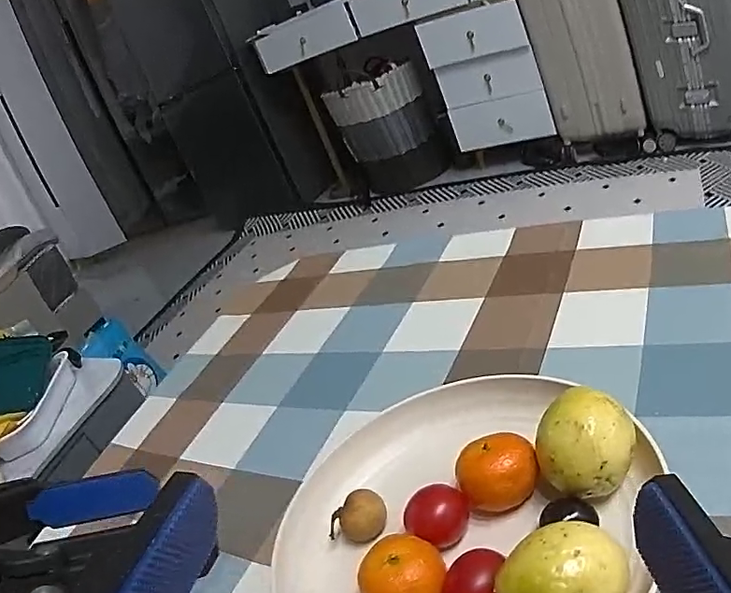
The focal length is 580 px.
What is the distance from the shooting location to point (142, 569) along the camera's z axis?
0.083 metres

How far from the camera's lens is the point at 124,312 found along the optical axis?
2280 millimetres

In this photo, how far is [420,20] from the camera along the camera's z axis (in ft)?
5.562

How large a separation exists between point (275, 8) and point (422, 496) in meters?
2.361

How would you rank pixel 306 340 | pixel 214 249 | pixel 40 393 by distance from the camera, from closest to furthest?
pixel 306 340, pixel 40 393, pixel 214 249

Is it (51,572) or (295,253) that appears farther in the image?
(295,253)

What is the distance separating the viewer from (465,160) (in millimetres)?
2026

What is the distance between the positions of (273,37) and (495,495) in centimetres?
196.3

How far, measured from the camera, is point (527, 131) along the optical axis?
1.769 m

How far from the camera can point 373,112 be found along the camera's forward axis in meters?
1.919

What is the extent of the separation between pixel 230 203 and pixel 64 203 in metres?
1.360

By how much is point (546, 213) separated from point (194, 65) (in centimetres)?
147.3

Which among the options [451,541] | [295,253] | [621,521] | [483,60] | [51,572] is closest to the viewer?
[51,572]

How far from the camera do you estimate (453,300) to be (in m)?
0.466

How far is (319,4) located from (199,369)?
169.7cm

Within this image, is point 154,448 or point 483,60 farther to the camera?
point 483,60

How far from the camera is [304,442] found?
0.388 metres

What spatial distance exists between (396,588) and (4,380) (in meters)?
0.821

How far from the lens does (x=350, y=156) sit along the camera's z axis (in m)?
2.271

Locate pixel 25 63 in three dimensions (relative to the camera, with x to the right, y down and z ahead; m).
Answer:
(-1.871, -1.273, 2.539)

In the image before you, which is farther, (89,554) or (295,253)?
(295,253)

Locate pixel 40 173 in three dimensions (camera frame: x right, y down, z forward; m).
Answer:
(-1.946, -0.749, 2.974)

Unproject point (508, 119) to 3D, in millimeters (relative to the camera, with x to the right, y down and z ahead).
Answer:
(458, -586, 1774)
